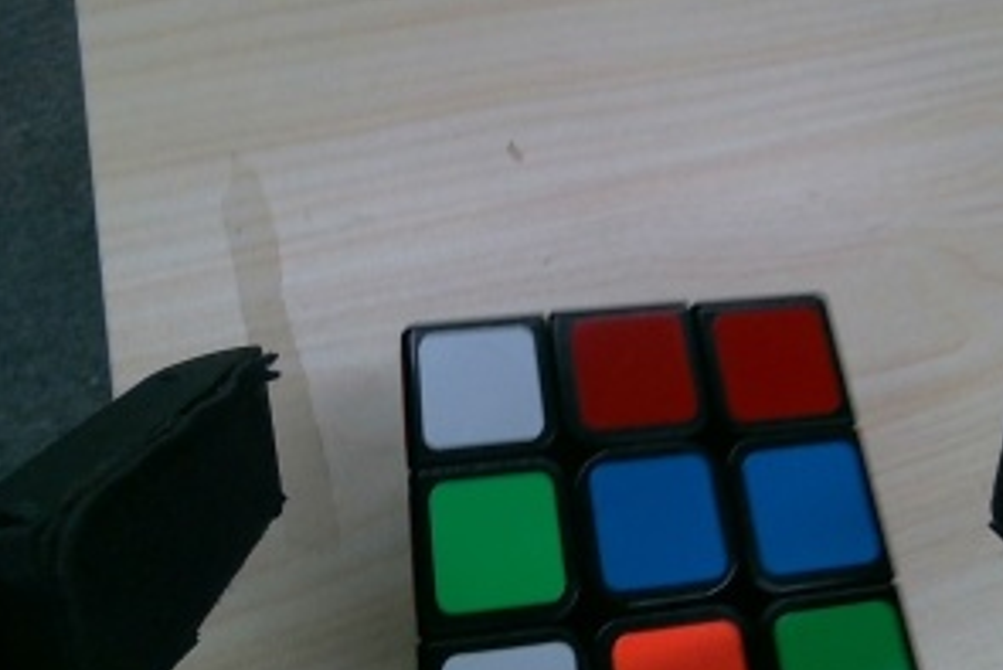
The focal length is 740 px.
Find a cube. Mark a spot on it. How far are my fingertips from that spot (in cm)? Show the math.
Where the fingertips would meet: at (634, 386), depth ~ 11.4 cm
Cube: at (651, 525), depth ~ 8.7 cm
Ahead = object depth - fingertip depth = 8.7 - 11.4 = -2.7 cm
Right of the fingertips ~ 0.0 cm
Down from the fingertips ~ 1.5 cm
Total distance = sqrt(ahead**2 + right**2 + down**2) = sqrt((-2.7)**2 + 0.0**2 + 1.5**2) = 3.1 cm
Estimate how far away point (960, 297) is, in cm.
16.6
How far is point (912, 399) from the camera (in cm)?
15.5
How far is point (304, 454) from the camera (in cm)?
14.3
